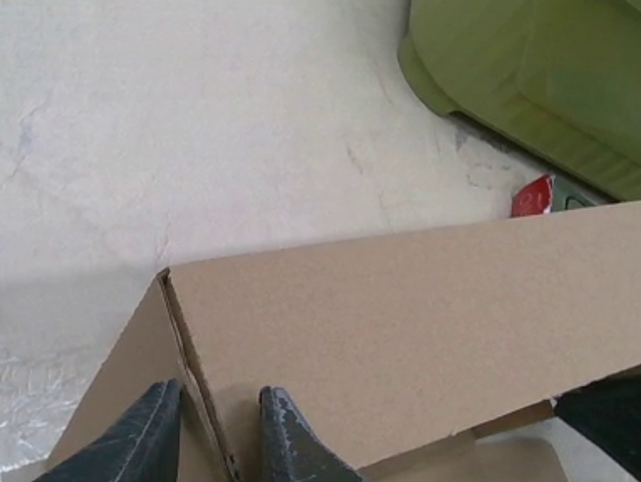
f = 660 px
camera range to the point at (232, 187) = 40.5 centimetres
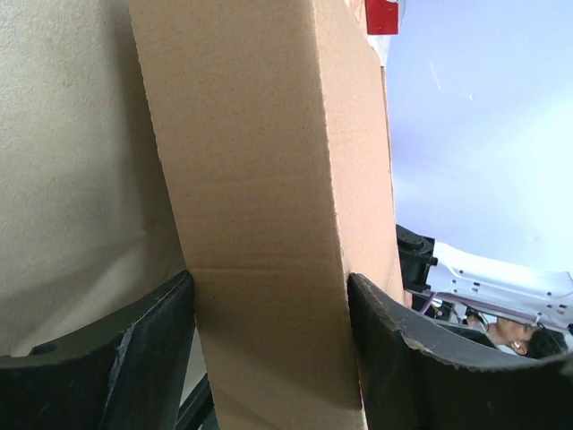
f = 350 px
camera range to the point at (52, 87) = 11.6 centimetres
